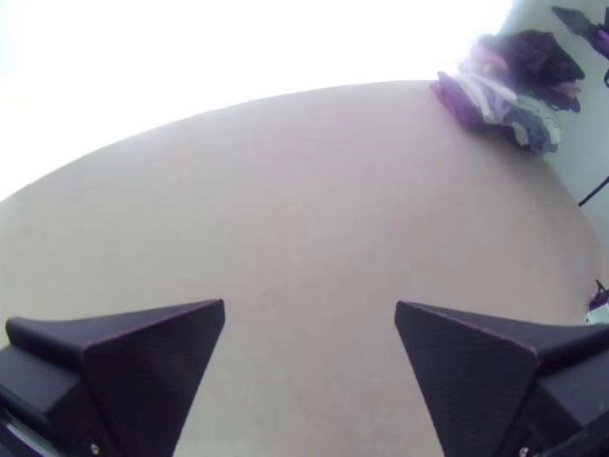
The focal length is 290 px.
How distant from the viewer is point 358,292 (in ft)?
1.025

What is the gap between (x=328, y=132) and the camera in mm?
438

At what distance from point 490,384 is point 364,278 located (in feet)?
0.897

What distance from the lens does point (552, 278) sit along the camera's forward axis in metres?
0.373

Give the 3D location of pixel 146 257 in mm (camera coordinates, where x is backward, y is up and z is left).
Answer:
(-291, -32, 176)

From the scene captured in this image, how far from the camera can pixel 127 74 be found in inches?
16.54

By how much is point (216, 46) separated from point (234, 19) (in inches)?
2.43

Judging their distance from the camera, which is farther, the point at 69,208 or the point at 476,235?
the point at 476,235

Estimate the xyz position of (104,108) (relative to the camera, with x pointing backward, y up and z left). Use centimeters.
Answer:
(-42.8, 23.1, 38.3)

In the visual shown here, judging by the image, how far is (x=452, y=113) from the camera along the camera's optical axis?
54.9cm

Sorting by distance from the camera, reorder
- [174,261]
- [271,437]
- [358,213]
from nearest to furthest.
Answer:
[271,437] < [174,261] < [358,213]

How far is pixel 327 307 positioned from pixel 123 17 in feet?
1.818

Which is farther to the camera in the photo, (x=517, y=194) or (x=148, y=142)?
(x=517, y=194)

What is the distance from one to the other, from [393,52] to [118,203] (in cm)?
70.0

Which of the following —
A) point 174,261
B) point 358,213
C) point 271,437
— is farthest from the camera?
point 358,213

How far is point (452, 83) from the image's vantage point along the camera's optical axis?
543mm

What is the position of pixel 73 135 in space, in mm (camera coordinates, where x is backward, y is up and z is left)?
(-373, 165, 406)

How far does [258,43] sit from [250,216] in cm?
37.8

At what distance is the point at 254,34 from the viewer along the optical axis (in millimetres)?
468

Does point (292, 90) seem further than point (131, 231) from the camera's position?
Yes

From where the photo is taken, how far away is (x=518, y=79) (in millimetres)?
404

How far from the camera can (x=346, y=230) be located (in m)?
0.350

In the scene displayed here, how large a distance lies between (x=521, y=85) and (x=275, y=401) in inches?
26.35
